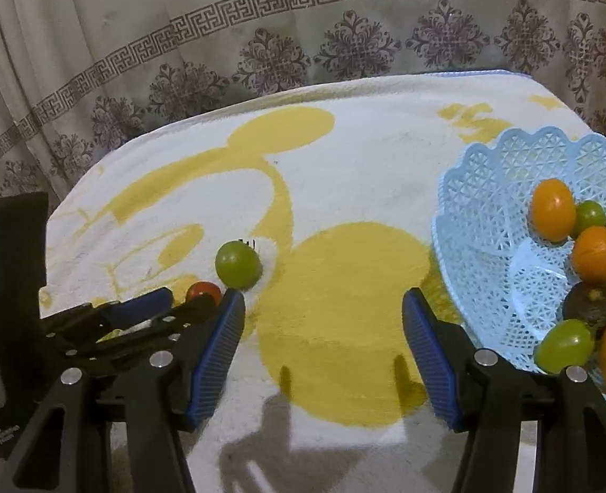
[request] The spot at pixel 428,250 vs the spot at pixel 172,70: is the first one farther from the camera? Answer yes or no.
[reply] No.
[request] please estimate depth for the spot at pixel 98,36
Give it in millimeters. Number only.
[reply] 435
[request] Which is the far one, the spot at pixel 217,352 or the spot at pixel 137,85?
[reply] spot at pixel 137,85
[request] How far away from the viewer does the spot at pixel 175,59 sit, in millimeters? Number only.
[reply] 495
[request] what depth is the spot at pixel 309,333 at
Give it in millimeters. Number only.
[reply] 208
